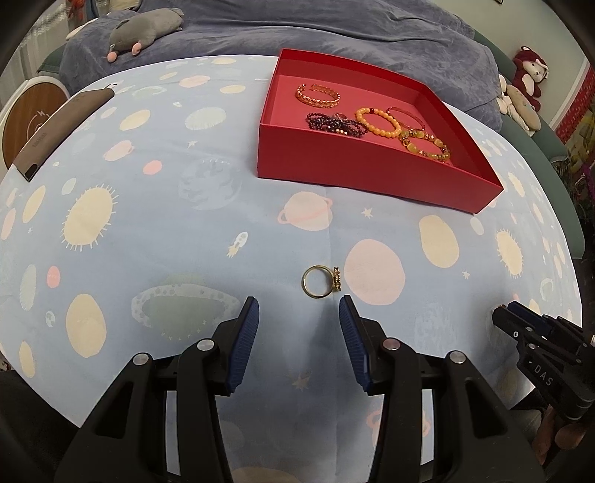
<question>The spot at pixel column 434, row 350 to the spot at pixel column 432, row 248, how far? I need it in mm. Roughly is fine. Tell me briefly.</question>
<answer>Estimated: 86 mm.</answer>
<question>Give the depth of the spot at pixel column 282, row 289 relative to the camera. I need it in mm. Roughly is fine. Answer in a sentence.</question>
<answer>It's 139 mm away.</answer>
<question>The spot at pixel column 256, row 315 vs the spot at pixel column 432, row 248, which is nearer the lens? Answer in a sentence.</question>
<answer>The spot at pixel column 256, row 315 is in front.</answer>
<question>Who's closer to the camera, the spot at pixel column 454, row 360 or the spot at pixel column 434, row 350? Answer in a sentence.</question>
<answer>That's the spot at pixel column 454, row 360.</answer>
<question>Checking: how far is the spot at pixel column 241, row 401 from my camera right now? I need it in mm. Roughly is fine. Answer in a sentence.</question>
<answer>That's 103 mm.</answer>
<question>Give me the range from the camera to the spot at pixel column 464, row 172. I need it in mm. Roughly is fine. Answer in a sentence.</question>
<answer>It's roughly 152 mm from the lens.</answer>
